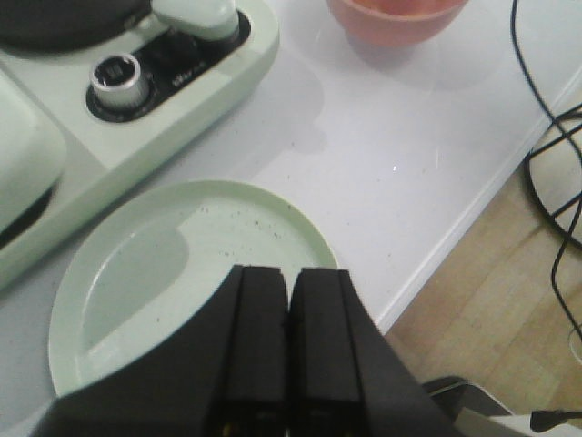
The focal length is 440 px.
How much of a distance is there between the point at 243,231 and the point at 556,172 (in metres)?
1.240

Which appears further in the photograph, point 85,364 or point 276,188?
point 276,188

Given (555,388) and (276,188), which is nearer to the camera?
(276,188)

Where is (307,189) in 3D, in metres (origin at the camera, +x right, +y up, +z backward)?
(0.012, 0.007, -0.347)

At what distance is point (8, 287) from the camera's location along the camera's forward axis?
306 millimetres

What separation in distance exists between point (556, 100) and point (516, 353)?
851 mm

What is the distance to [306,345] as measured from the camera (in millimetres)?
83

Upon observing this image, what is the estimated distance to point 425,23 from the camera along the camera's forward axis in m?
0.354

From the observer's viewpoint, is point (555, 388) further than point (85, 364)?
Yes

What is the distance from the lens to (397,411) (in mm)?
67

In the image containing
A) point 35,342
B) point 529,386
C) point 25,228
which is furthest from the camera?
point 529,386

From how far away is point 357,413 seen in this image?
0.228 feet

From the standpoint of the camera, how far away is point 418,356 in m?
1.042

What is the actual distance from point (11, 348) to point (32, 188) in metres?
0.118

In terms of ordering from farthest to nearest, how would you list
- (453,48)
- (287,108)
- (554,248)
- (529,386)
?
(554,248) → (529,386) → (453,48) → (287,108)

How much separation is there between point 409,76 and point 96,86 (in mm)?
261

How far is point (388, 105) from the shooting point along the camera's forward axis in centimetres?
38.8

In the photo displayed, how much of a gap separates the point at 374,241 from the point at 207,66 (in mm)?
175

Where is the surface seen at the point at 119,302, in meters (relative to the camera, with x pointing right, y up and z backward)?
(-0.114, -0.069, -0.298)

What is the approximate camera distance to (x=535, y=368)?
3.416ft

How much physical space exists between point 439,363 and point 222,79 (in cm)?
94.1

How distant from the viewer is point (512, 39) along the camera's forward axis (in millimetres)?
426

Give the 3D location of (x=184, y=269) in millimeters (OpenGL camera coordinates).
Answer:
(-75, -49, -310)
